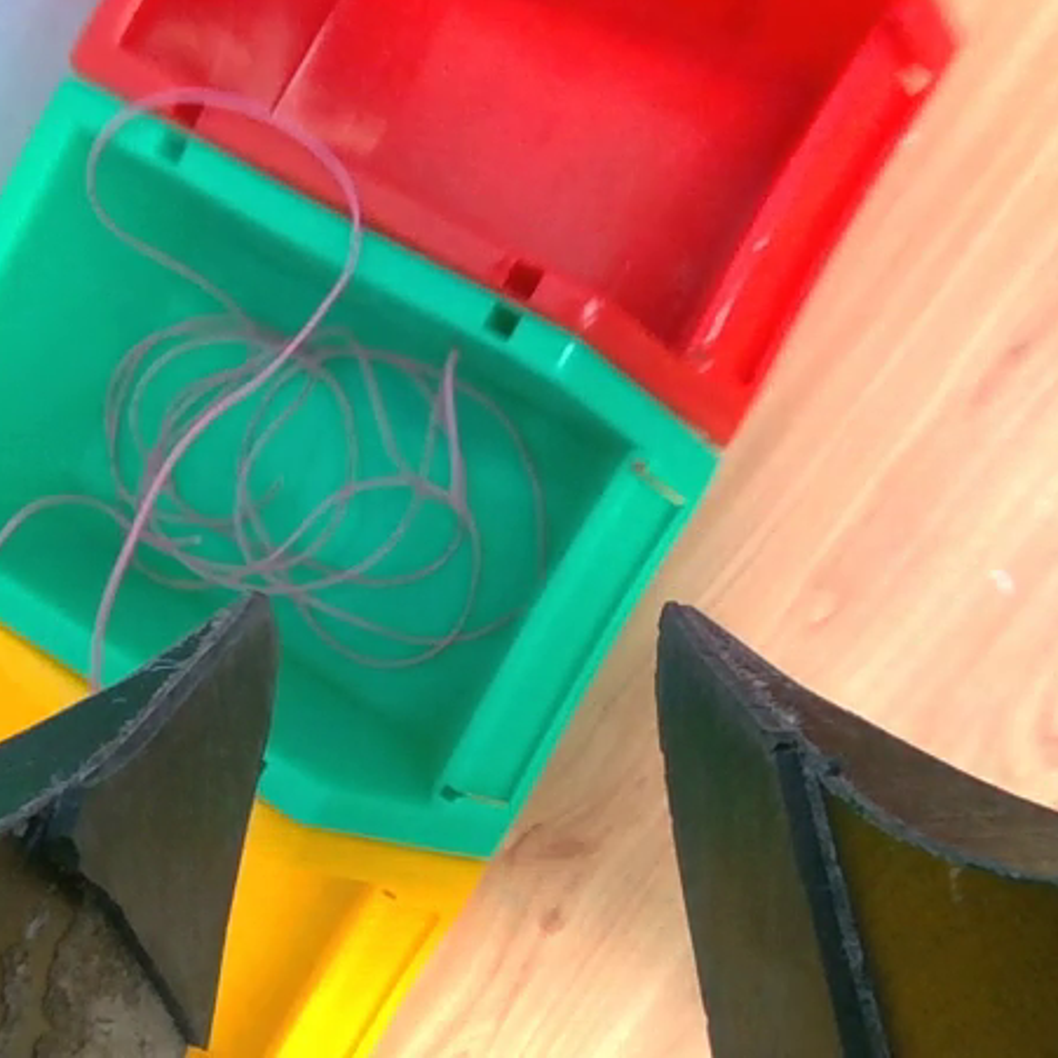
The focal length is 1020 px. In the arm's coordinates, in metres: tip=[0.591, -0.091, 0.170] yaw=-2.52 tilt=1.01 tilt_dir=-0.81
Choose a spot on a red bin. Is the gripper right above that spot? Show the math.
Red bin: at (608, 106)
Spot straight below the gripper: (548, 618)
Error right in the image ~ 0.013 m
Error up in the image ~ 0.148 m
Image right, in the arm's axes = (cos(yaw), sin(yaw)) = (cos(-2.52), sin(-2.52)) = (-0.813, -0.582)
Image up, in the arm's axes = (-sin(yaw), cos(yaw)) = (0.582, -0.813)
Move = error right * image right + error up * image up = 0.013 * (-0.813, -0.582) + 0.148 * (0.582, -0.813) = (0.076, -0.128) m
Target = tip + move = (0.591, -0.091) + (0.076, -0.128) = (0.667, -0.219) m
Length of the move = sqrt(0.076**2 + (-0.128)**2) = 0.149 m
Lined up (within 0.02 m)? 0.149 >= 0.02, so no
